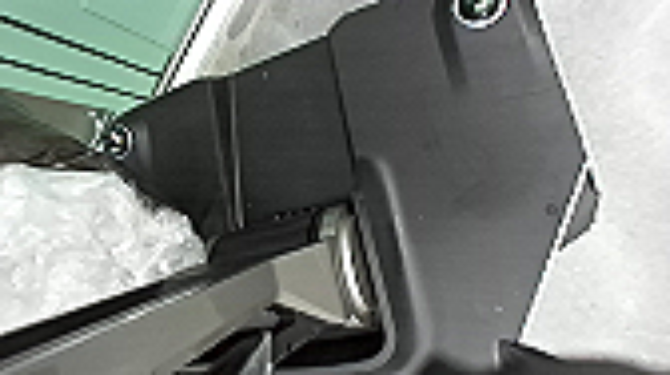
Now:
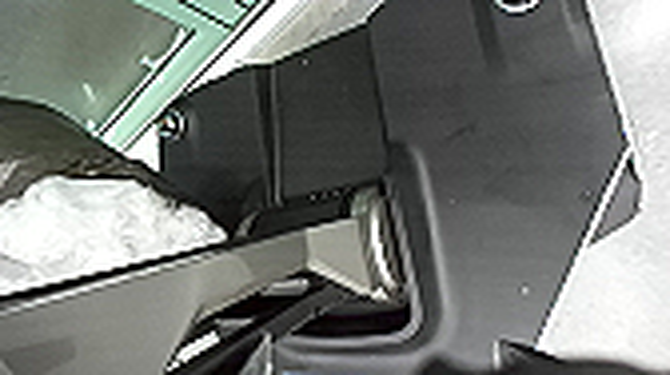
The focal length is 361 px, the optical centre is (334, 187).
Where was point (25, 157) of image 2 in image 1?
out of view
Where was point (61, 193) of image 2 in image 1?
[28, 183]
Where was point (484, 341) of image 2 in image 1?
[478, 342]
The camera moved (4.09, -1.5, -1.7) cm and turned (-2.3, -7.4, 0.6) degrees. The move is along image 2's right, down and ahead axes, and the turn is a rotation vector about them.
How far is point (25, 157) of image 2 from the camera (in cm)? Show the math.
In image 1: out of view, so can't triangulate
Estimated depth ≈ 31.2 cm
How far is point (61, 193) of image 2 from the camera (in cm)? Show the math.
In image 1: (28, 183)
Lens distortion: small
Corrected for the turn = (28, 183) rotated by (2.3, 7.4, -0.6) degrees = (100, 172)
Parallax in x = 100 - 61 = 39 px
Pixels from centre = 100 - 334 = -234 px
Depth = (focal length * move right - pixels from centre * move ahead) / parallax = (361 * 4.09 - (-234) * (-1.7)) / 39 = (1476.49 - 397.8) / 39 = 1078.69 / 39 = 27.7 cm
